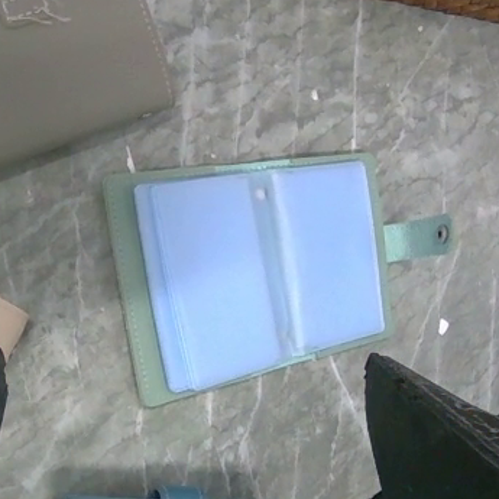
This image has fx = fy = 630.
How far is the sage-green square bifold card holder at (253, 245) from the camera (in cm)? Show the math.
True size ≈ 10.4 cm
Edges: (268, 160), (303, 361)
Size in pixels = sqrt((303 - 268)^2 + (361 - 160)^2) = 204 px
Depth = focal length * true size / size in pixels = 630 * 10.4 / 204 = 32.1 cm
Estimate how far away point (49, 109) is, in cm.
24.7
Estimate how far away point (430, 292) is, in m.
0.38
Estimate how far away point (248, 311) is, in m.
0.30
